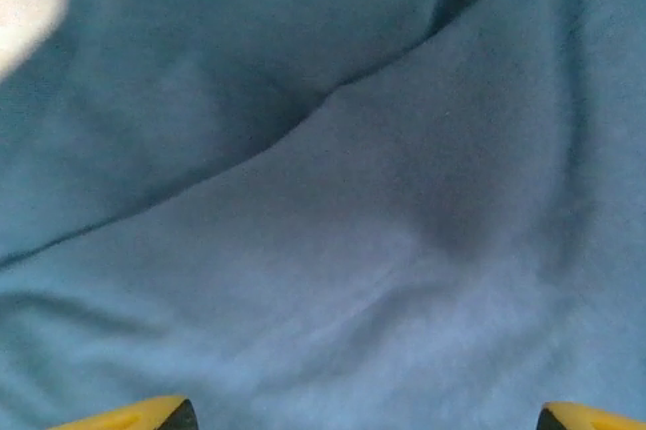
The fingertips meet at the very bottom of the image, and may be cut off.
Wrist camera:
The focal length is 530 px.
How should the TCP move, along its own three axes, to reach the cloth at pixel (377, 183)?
Right 0.003 meters, up 0.024 meters and forward 0.058 meters.
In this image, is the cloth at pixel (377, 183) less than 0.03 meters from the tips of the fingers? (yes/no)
No.
